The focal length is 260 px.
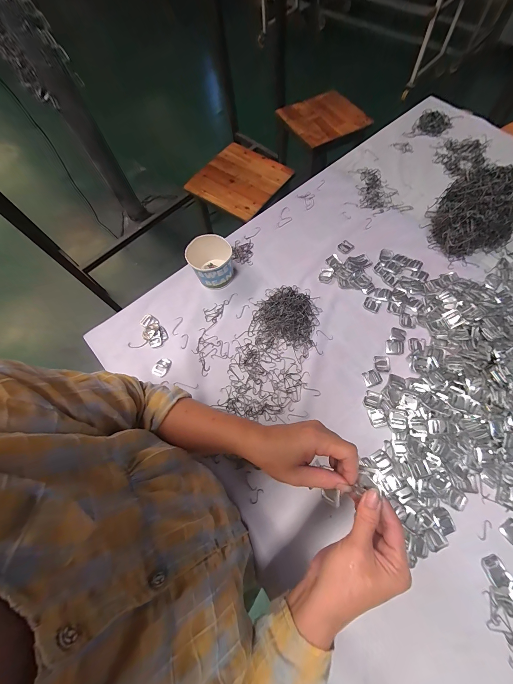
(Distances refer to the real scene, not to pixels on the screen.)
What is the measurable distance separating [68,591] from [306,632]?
7.56 inches

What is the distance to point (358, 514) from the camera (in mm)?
231

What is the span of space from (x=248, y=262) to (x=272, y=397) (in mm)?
329

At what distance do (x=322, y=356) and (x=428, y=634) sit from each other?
0.453m

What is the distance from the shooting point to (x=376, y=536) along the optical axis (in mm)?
237

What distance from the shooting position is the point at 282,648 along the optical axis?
0.205 m

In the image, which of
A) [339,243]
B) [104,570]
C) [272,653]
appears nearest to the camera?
[104,570]

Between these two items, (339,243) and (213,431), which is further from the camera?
(339,243)

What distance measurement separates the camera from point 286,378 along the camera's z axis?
498 millimetres

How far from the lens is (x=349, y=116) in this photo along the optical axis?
1067 mm

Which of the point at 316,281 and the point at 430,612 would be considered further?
the point at 316,281

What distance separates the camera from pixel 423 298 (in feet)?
1.750

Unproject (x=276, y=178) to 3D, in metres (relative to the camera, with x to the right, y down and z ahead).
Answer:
(0.078, -0.580, 0.965)

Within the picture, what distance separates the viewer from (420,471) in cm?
39.2

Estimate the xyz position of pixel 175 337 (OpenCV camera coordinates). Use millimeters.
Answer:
(-168, -5, 558)

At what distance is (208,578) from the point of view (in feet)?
0.725

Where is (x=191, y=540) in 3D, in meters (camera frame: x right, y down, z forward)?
(-0.060, 0.186, 0.229)

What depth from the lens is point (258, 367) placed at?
0.513m

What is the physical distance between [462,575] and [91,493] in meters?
0.519

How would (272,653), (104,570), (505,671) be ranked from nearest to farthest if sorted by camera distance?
(104,570)
(272,653)
(505,671)

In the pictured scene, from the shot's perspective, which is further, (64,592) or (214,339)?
(214,339)

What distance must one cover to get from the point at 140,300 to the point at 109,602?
1.752 ft

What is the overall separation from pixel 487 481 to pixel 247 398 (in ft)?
1.433
